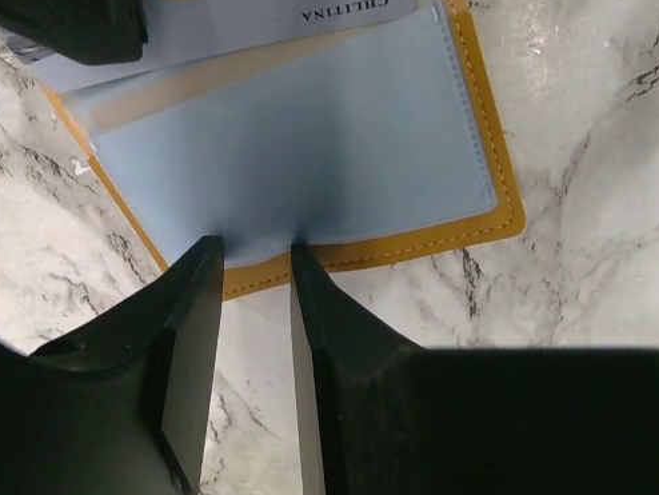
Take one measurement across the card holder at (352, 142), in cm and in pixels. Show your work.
True size ≈ 10.5 cm
Edge pixels: (149, 248), (476, 44)
Size in the image = √((476 − 149)² + (248 − 44)²) = 385 px
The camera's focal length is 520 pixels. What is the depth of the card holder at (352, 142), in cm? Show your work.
Distance from the camera = focal length × true size / size in the image = 520 × 10.5 / 385 = 14.2 cm
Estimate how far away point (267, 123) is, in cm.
12.9
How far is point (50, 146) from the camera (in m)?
0.149
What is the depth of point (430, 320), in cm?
16.1
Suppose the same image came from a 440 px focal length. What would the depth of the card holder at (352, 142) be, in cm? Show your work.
Distance from the camera = focal length × true size / size in the image = 440 × 10.5 / 385 = 12.0 cm
